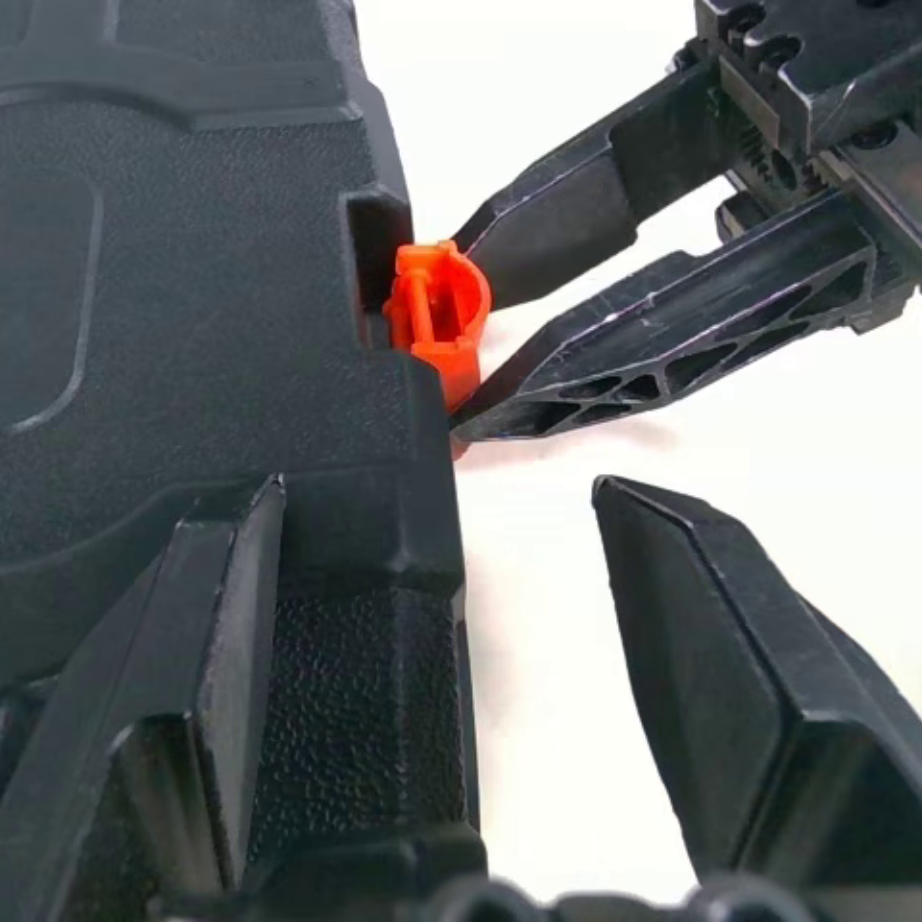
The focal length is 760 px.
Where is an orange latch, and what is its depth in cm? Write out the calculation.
Location: (438, 308)
Endpoints: (387, 315), (482, 330)
Apparent size = √((482 - 387)² + (330 - 315)²) = 96 px
Real size ≈ 1.8 cm
Depth = focal length × real size / apparent size = 760 × 1.8 / 96 = 14.2 cm
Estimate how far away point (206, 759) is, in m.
0.062
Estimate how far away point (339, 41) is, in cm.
16.4
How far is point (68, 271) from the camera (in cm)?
12.8
